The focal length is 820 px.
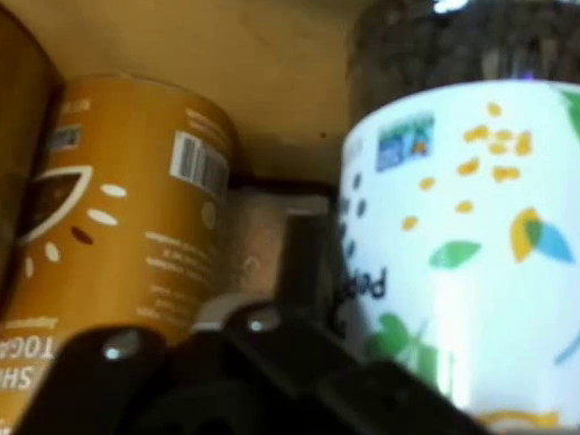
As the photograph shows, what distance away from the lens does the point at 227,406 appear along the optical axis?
11.5cm

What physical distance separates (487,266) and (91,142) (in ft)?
0.36

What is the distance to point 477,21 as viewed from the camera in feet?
0.45

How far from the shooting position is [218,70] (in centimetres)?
19.4

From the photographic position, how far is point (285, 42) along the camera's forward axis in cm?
17.8

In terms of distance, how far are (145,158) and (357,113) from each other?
0.207 feet

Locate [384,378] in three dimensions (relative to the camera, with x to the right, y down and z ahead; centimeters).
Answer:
(1.1, 1.9, 9.7)

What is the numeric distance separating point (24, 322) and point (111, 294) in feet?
0.06

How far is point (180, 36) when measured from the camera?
0.595 feet

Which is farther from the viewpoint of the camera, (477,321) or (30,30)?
(30,30)

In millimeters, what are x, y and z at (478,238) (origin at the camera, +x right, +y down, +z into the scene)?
(29, 3, 125)

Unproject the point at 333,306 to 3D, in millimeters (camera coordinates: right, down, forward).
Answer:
(7, 13, 123)

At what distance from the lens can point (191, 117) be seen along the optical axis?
0.21 m

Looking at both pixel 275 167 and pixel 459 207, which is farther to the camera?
pixel 275 167

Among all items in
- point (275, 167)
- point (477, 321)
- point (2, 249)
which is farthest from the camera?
point (275, 167)

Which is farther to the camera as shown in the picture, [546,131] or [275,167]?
[275,167]

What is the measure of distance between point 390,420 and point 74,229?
120 mm

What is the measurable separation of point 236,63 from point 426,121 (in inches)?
2.64

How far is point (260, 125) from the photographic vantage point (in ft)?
0.72

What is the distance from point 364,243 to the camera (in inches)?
5.49

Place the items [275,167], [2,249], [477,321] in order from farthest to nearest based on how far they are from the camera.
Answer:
[275,167] → [2,249] → [477,321]

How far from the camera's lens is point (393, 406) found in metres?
0.09

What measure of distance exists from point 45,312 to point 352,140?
8.1cm
